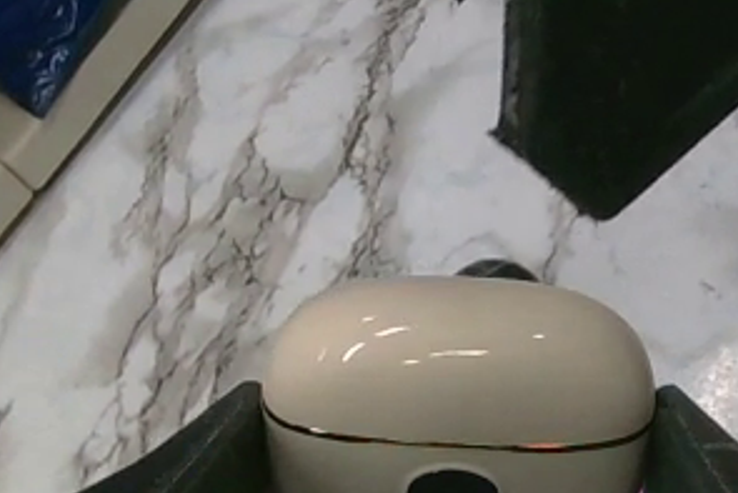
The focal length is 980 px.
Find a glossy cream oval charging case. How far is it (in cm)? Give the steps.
Position in the image: (456, 366)
Edge pixels: (263, 422), (649, 422)
Size in pixels = 649 - 263 = 386 px
True size ≈ 5.1 cm
Depth = focal length * true size / size in pixels = 980 * 5.1 / 386 = 12.9 cm
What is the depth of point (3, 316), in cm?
40.9
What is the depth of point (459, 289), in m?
0.13
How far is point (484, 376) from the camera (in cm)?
12.3
